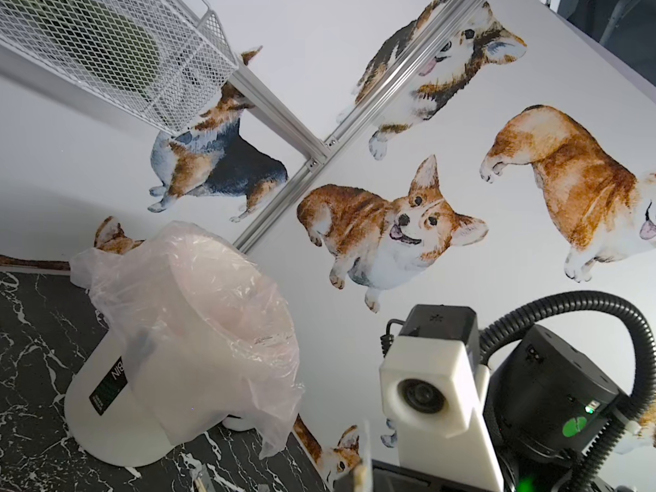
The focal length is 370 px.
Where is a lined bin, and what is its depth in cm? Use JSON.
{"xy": [169, 378], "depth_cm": 37.1}
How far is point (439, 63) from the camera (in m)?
0.791
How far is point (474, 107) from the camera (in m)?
0.766
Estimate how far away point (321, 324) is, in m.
0.856
